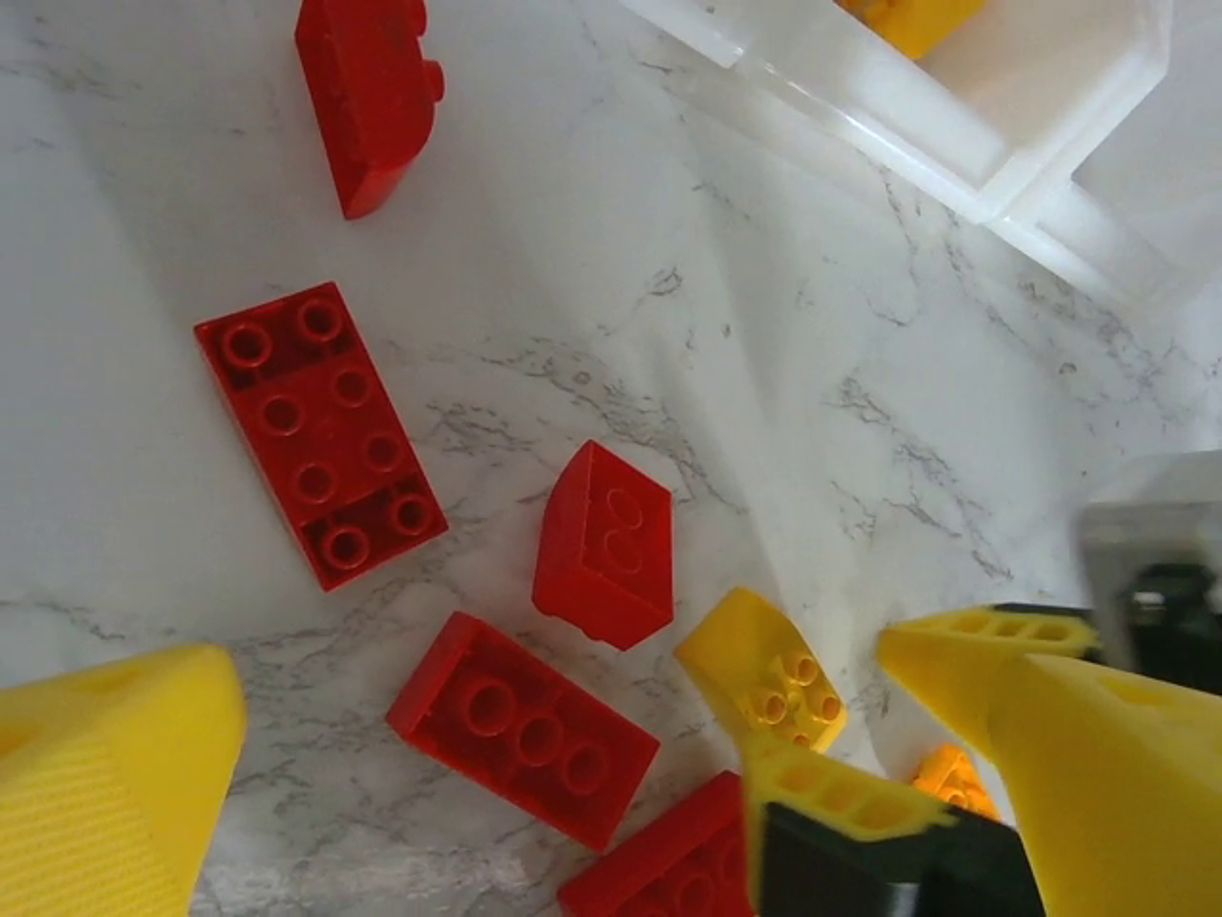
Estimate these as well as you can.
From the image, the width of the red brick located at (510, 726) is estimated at 1.3 inches.
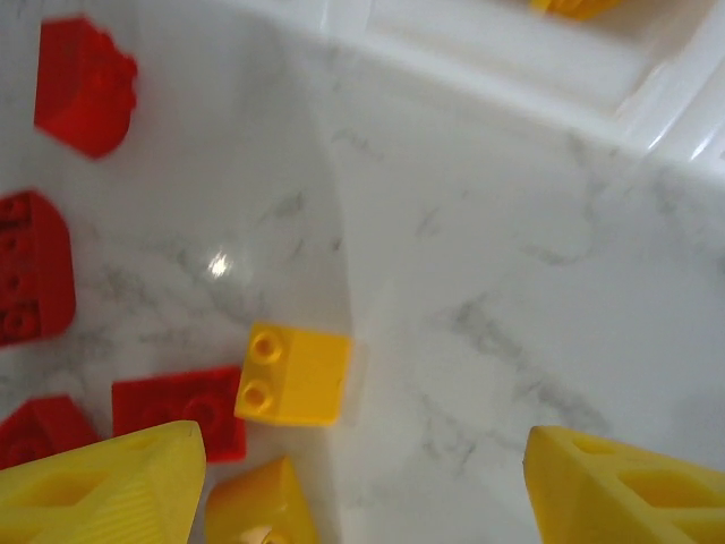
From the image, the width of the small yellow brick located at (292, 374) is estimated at 1.5 inches.
